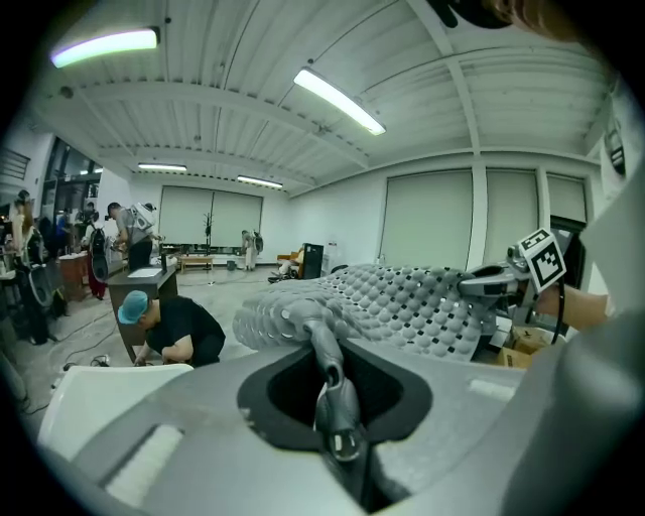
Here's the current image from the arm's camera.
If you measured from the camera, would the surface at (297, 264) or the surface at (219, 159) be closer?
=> surface at (219, 159)
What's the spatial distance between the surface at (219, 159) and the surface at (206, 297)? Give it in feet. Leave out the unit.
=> 8.9
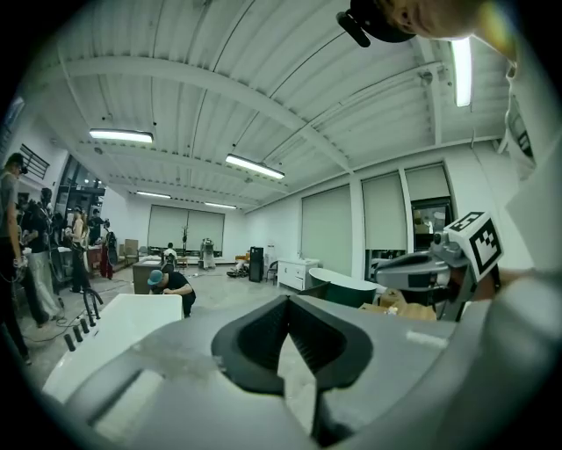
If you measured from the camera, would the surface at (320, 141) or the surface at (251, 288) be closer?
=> surface at (320, 141)
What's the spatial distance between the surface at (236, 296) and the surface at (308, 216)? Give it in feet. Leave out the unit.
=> 8.4
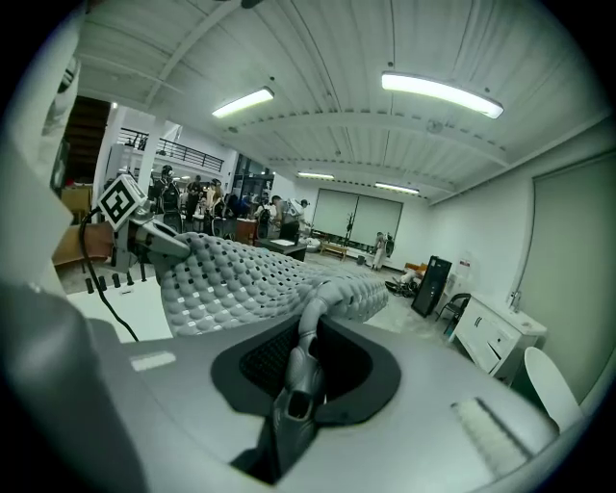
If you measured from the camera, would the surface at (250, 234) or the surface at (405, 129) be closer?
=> surface at (405, 129)
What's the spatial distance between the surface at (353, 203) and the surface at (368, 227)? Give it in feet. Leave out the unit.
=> 3.0
